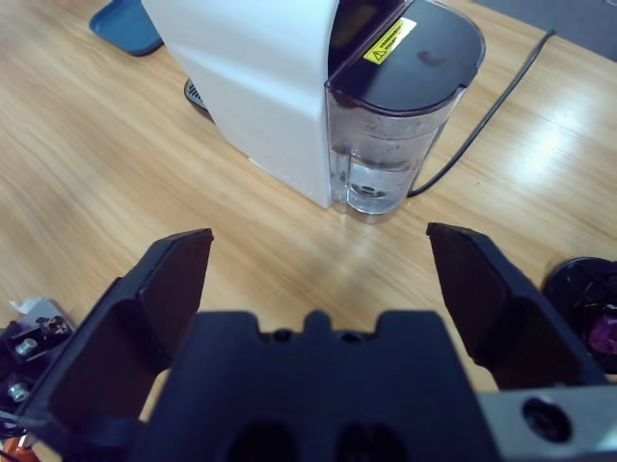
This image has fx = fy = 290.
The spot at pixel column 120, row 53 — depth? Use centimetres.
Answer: 45.7
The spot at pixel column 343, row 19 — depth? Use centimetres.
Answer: 18.5
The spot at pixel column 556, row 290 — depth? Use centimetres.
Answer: 27.5
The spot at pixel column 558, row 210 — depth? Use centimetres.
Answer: 31.2
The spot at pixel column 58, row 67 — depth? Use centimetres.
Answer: 45.9
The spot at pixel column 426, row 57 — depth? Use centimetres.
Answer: 17.7
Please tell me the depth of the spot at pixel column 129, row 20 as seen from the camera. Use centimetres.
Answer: 48.4
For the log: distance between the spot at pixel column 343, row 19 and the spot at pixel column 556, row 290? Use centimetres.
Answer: 30.1
